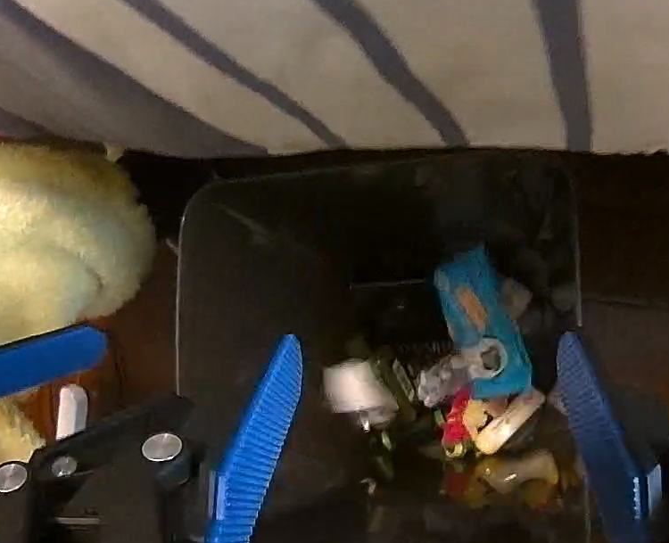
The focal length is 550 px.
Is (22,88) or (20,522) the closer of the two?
(20,522)

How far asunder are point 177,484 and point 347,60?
0.398ft

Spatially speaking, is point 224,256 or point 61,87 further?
point 224,256

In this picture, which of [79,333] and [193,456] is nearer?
[193,456]

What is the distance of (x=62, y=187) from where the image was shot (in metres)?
0.346

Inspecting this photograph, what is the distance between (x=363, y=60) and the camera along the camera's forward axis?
14.9 cm

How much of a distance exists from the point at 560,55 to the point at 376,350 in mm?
348

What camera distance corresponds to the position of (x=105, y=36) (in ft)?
0.501

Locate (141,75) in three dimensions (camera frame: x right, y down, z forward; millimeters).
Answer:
(-73, -69, 183)

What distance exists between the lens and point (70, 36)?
6.14 inches

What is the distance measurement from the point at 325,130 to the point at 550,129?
9.2 cm

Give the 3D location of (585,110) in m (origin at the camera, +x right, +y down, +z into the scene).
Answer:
(0.078, -0.050, 0.155)

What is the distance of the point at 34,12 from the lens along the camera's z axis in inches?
5.54

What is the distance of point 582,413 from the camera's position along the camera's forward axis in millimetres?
97

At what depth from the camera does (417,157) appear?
0.238 metres

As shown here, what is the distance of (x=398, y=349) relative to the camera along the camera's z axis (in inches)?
17.42

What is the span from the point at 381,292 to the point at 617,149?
280 mm

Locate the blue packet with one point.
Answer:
[482,331]
